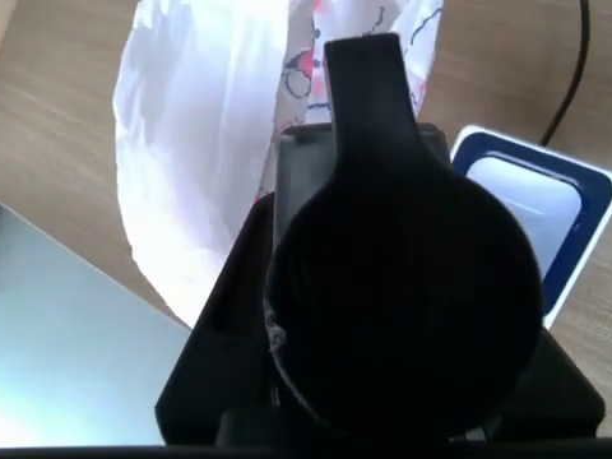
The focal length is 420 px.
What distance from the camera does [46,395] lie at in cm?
142.2

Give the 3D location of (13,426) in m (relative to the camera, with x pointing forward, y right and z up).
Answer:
(1.456, -1.037, -0.698)

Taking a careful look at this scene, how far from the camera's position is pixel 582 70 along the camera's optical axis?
28.7cm

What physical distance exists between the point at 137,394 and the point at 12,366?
57.2 cm

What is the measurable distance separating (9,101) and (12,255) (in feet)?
4.369

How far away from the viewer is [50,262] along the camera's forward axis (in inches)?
58.83

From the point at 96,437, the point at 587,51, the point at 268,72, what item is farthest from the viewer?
the point at 96,437

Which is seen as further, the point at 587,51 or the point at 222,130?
the point at 222,130

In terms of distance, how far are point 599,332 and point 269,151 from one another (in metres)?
0.281

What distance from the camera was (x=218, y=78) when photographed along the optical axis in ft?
1.168

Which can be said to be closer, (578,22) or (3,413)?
(578,22)

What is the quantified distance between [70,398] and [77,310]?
0.957 ft

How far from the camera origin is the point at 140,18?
34.7 cm

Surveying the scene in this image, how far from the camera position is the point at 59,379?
1.412m

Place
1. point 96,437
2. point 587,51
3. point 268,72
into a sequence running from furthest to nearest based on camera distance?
point 96,437
point 268,72
point 587,51

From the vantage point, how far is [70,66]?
1.556ft

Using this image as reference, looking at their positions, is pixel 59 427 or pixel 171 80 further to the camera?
pixel 59 427

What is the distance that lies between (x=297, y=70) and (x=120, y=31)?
0.785 feet

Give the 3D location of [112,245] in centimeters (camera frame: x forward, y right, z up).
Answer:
(41.4, -19.4, -1.6)

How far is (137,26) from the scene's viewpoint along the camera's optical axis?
0.349 meters

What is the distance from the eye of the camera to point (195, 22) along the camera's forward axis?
0.346 metres

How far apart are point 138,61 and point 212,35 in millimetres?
66

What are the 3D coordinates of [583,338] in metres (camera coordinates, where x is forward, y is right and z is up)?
(0.267, 0.181, -0.071)
